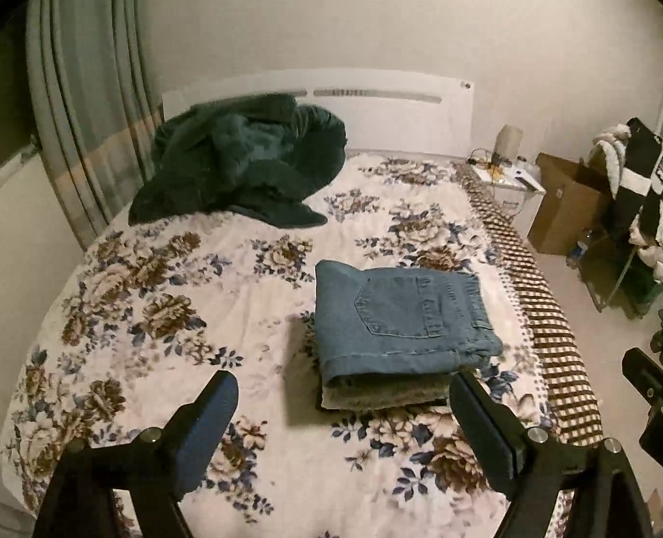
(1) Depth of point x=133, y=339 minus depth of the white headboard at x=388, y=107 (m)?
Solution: -0.819
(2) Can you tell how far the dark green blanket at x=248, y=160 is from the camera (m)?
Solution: 1.044
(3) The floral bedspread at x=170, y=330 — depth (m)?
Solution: 0.719
